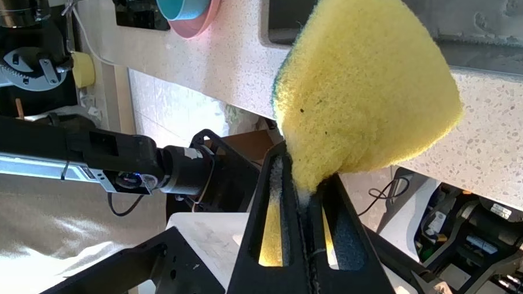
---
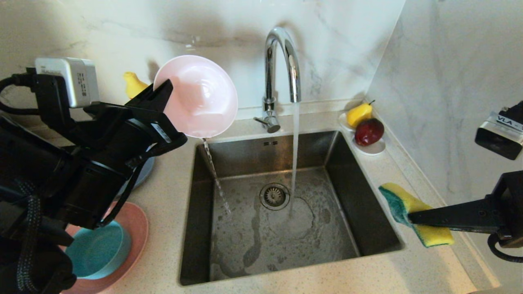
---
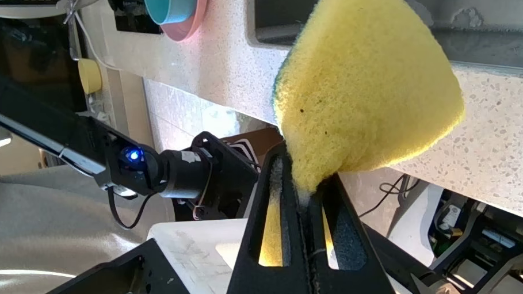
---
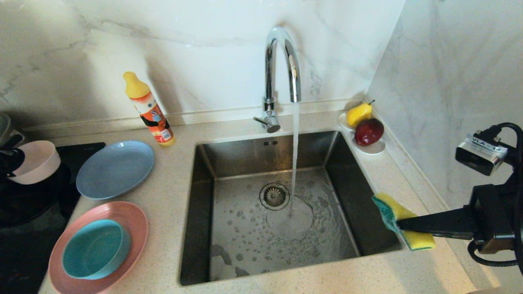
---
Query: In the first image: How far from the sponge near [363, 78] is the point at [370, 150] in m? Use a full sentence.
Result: The straight-line distance between the point at [370, 150] and the sponge near [363, 78] is 0.022 metres.
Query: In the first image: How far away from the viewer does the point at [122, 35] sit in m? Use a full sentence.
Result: The estimated depth of the point at [122, 35] from the camera is 0.966 metres.
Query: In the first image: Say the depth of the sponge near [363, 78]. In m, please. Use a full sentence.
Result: From the lens, the sponge near [363, 78] is about 0.111 metres away.
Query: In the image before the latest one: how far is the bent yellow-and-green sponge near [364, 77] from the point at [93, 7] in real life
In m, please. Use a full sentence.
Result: Measured in 3D, the distance from the point at [93, 7] to the bent yellow-and-green sponge near [364, 77] is 1.205 metres.
